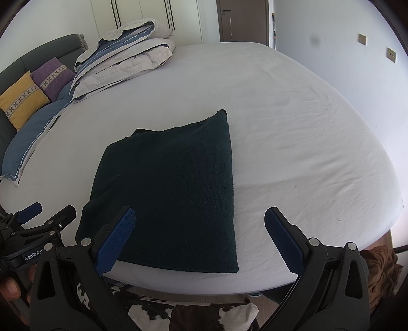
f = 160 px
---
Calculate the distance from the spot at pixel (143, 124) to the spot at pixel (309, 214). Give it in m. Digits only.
0.467

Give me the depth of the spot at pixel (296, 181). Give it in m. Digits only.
0.261

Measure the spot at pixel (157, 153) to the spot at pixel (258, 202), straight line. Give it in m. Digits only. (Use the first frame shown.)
0.206

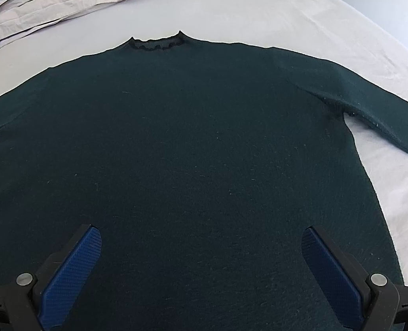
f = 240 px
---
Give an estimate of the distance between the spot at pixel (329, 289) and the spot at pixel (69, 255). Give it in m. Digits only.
0.107

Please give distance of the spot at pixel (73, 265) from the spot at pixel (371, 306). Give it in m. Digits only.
0.110

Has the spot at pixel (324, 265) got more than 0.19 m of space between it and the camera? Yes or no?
No

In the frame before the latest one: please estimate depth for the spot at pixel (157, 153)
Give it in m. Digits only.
0.301

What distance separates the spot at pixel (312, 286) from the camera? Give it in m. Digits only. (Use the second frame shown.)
0.157

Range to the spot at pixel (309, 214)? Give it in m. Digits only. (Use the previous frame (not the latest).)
0.219

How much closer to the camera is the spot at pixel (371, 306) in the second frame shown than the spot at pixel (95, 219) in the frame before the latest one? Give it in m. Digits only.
0.173

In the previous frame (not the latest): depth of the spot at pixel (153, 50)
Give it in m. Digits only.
0.728

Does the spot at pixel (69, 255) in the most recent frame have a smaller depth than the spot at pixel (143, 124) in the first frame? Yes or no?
Yes

